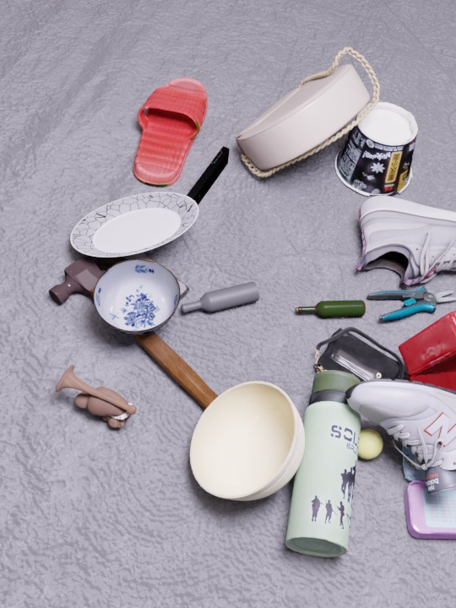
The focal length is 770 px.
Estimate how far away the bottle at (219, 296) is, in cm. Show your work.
Edges: (180, 310), (258, 290)
Physical size across the view ≈ 11.7 cm
Apparent size = sqrt((258 - 180)^2 + (310 - 290)^2) = 81 px
Distance = focal length * physical size / apparent size = 770 * 11.7 / 81 = 111.2 cm
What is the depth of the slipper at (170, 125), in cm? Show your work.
Edges: (188, 78), (142, 183)
Physical size across the view ≈ 19.1 cm
Apparent size = sqrt((188 - 142)^2 + (183 - 78)^2) = 115 px
Distance = focal length * physical size / apparent size = 770 * 19.1 / 115 = 127.9 cm
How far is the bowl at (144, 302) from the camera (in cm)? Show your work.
Edges: (94, 289), (185, 289)
Physical size across the view ≈ 12.3 cm
Apparent size = 185 - 94 = 91 px
Distance = focal length * physical size / apparent size = 770 * 12.3 / 91 = 104.1 cm
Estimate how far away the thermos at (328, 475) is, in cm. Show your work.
Edges: (336, 370), (315, 556)
Physical size across the view ≈ 23.8 cm
Apparent size = sqrt((336 - 315)^2 + (556 - 370)^2) = 187 px
Distance = focal length * physical size / apparent size = 770 * 23.8 / 187 = 98.0 cm
